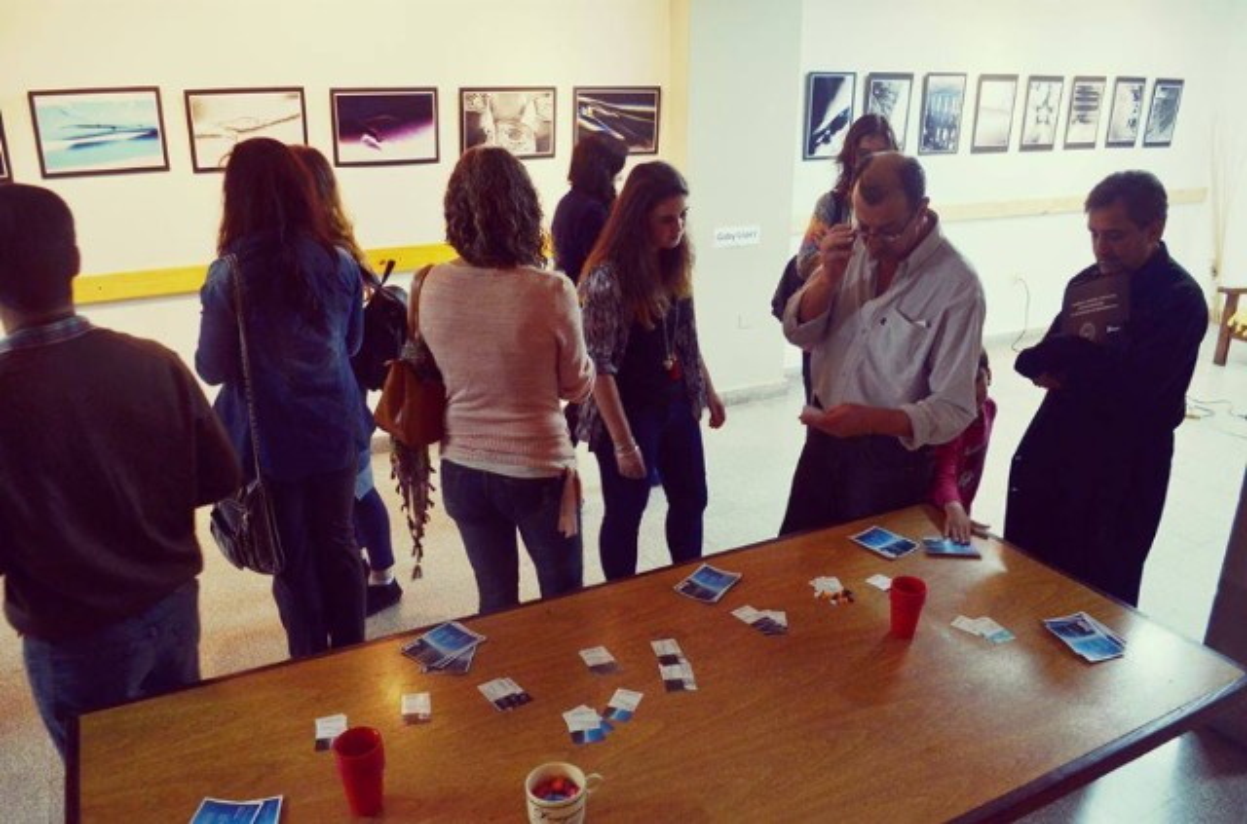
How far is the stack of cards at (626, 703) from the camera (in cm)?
157.5
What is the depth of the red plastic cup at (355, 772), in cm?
131.6
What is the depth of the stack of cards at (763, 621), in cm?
182.0
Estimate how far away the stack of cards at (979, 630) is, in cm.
180.5
